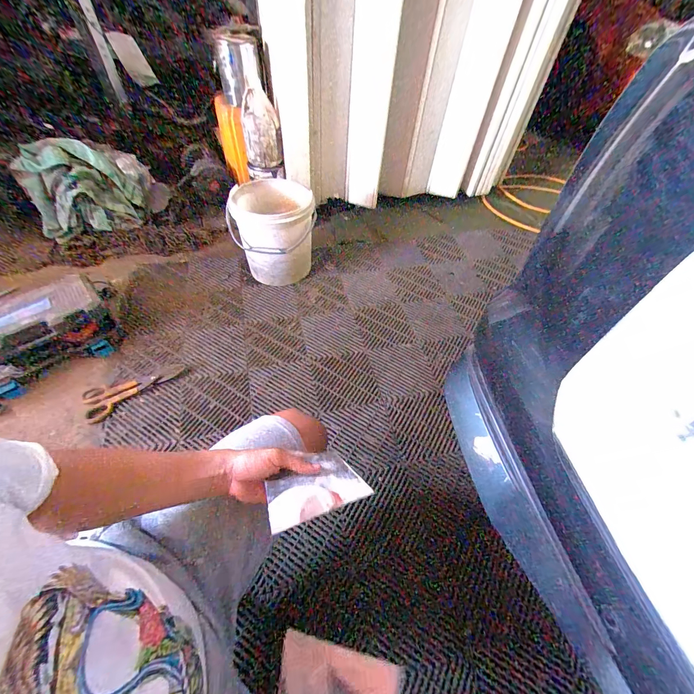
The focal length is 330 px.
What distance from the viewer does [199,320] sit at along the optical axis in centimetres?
115.9

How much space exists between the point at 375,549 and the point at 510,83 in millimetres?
1740

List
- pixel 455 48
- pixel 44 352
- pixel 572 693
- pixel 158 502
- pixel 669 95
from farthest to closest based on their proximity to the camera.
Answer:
pixel 455 48
pixel 44 352
pixel 572 693
pixel 158 502
pixel 669 95

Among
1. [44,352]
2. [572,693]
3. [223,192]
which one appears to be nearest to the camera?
[572,693]

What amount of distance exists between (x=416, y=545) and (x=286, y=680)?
0.508 meters

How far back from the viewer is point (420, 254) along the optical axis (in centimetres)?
145.3

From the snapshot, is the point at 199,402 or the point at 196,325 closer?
the point at 199,402

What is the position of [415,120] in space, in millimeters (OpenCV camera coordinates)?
(291, -957, 1385)

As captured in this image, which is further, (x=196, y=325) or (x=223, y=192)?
(x=223, y=192)

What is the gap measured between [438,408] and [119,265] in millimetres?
1350

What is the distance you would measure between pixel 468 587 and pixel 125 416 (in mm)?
1008

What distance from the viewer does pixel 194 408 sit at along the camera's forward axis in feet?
3.209

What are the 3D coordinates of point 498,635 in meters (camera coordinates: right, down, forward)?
(0.326, 0.622, 0.706)

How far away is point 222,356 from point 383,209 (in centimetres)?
102.7

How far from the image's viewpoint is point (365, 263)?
1426mm

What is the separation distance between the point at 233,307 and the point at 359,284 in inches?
19.72

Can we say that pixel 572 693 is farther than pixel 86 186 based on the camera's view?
No

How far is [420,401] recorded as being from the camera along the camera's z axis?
104.9cm

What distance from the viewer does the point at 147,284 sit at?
1269 millimetres

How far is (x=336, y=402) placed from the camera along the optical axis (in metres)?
1.019

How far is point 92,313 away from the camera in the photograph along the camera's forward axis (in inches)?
39.92

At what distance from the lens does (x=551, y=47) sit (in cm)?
125.7

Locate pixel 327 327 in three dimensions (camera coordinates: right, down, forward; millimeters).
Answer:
(-71, -71, 1198)
